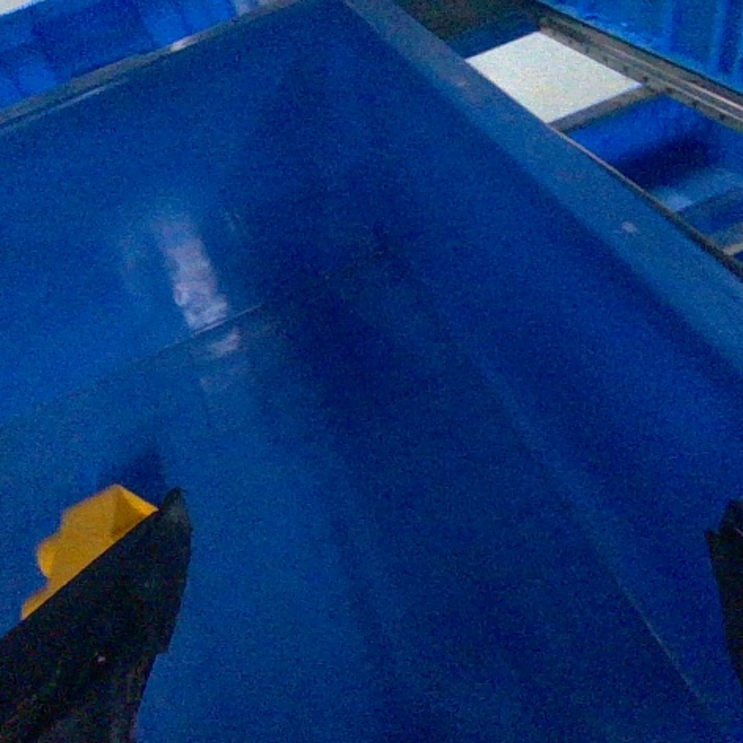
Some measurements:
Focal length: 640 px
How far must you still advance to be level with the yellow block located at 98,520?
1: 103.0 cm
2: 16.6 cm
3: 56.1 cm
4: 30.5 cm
2: 16.6 cm
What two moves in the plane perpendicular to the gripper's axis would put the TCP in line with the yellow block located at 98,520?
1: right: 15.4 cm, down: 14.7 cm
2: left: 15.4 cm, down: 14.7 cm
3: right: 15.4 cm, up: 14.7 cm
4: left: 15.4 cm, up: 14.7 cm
2: left: 15.4 cm, down: 14.7 cm
